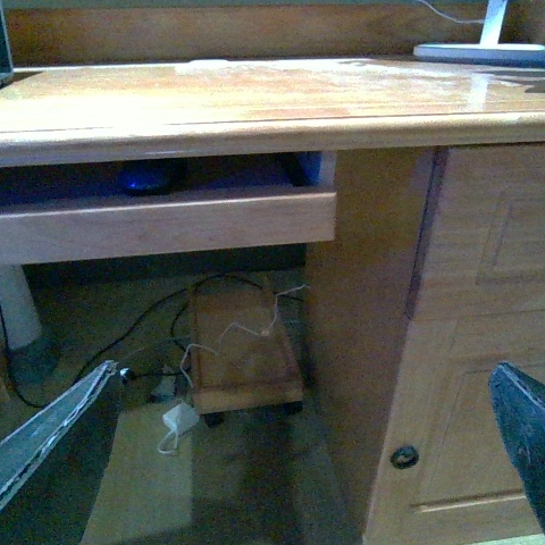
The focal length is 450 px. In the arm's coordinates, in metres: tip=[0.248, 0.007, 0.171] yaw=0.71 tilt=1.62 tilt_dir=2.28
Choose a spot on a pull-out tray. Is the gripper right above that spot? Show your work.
Pull-out tray: at (117, 226)
Where the gripper would land: (300, 417)
Gap right in the picture ≈ -0.132 m
Gap up in the picture ≈ 0.269 m
Picture right, in the arm's axes = (cos(yaw), sin(yaw)) = (cos(0.71), sin(0.71)) = (0.758, 0.652)
Picture up, in the arm's axes = (-sin(yaw), cos(yaw)) = (-0.652, 0.758)
Move = gap right × picture right + gap up × picture up = -0.132 × (0.758, 0.652) + 0.269 × (-0.652, 0.758) = (-0.275, 0.118) m
New position = tip + move = (0.248, 0.007) + (-0.275, 0.118) = (-0.027, 0.125) m
Length of the move = √((-0.275)² + 0.118²) = 0.299 m
Lined up (within 0.02 m)? 0.299 ≥ 0.02, so no
